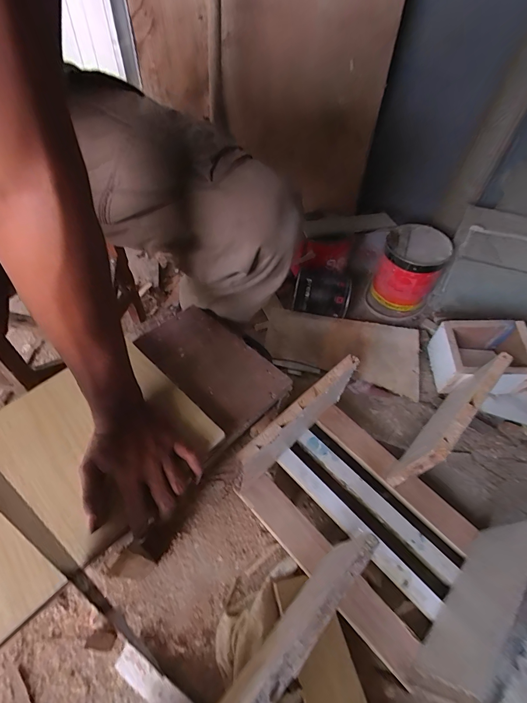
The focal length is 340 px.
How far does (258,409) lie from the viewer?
46.5 centimetres

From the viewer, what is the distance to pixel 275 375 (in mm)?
497

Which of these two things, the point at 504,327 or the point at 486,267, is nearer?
the point at 504,327

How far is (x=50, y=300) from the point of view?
0.846 feet

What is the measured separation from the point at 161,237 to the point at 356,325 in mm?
540

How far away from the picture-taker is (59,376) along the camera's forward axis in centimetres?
44.0

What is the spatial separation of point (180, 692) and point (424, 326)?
0.819 meters

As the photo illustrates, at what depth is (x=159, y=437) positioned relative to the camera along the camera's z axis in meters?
0.380

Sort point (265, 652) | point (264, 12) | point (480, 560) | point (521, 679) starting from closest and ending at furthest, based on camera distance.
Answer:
point (265, 652), point (521, 679), point (480, 560), point (264, 12)

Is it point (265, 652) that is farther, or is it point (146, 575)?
point (146, 575)

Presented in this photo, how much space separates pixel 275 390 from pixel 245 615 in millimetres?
319

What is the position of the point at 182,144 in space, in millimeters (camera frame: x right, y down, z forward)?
(-75, -191, 315)

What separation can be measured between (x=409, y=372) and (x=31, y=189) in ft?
2.380

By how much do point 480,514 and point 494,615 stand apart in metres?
0.155

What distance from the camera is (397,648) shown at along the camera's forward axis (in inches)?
17.79

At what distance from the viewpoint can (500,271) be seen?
859mm

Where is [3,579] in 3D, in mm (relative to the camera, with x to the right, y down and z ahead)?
(-240, 210, 315)

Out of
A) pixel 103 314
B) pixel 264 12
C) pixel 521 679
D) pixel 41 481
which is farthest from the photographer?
pixel 264 12

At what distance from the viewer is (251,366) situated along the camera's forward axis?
1.650 ft

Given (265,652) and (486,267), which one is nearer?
(265,652)

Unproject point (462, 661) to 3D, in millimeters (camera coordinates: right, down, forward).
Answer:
(270, 421, 463)

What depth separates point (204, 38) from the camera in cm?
70.7

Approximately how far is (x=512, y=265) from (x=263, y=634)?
0.928 m
